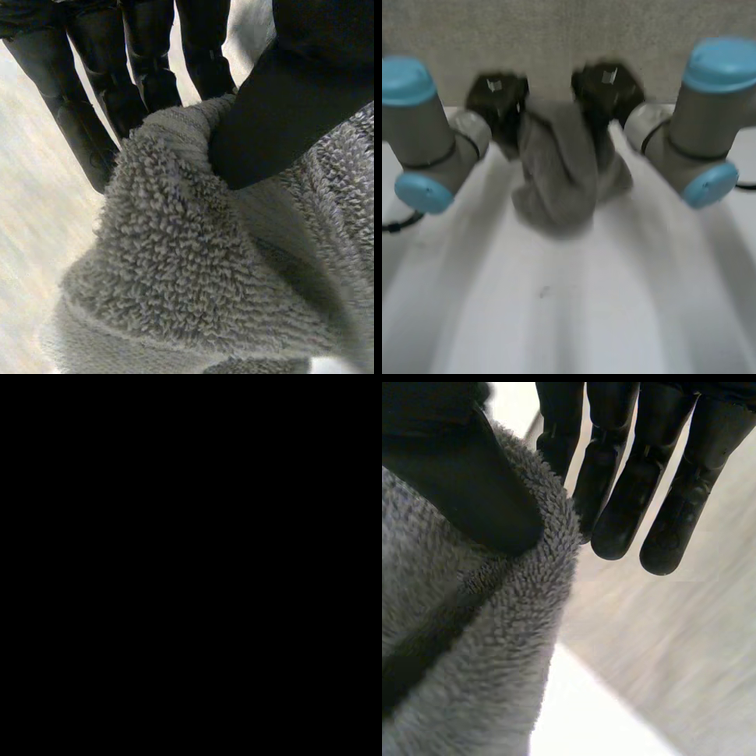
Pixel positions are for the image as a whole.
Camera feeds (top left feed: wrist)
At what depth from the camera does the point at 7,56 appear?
0.472 m

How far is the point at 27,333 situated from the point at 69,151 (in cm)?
28.8

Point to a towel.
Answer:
(177,265)

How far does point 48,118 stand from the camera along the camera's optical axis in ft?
1.608

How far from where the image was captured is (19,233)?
46.8 centimetres

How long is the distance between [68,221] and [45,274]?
8.8cm

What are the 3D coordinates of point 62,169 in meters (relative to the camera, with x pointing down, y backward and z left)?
(-0.028, -0.495, 0.200)

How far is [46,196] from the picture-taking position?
19.06 inches

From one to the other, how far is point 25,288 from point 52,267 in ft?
0.159

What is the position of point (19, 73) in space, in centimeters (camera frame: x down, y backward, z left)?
(-17.6, -47.7, 26.0)

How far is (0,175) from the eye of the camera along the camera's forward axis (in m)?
0.462

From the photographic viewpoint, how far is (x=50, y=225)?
48.5cm

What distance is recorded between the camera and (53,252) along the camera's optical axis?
1.588ft

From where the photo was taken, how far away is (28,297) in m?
0.469

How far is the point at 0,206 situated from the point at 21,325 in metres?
0.184
